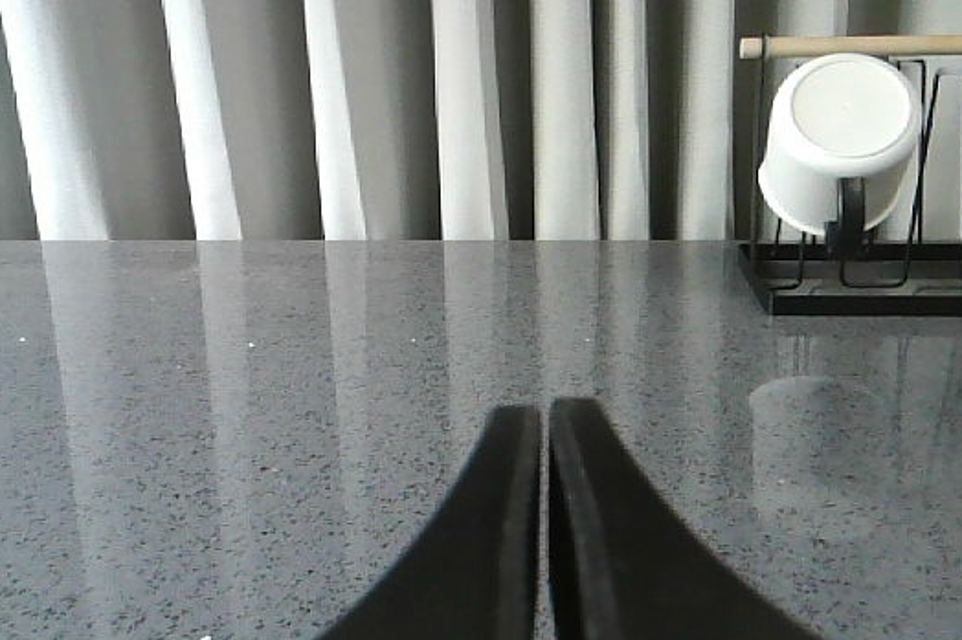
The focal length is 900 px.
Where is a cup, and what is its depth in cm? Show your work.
Position in the image: (843, 121)
Edge pixels: (807, 231), (868, 56)
Size in pixels = √((868 − 807)² + (231 − 56)²) = 185 px
Real size ≈ 11.6 cm
Depth = focal length × real size ÷ size in pixels = 900 × 11.6 ÷ 185 = 56.4 cm
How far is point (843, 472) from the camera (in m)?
0.406
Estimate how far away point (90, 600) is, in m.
0.327
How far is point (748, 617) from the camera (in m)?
0.069
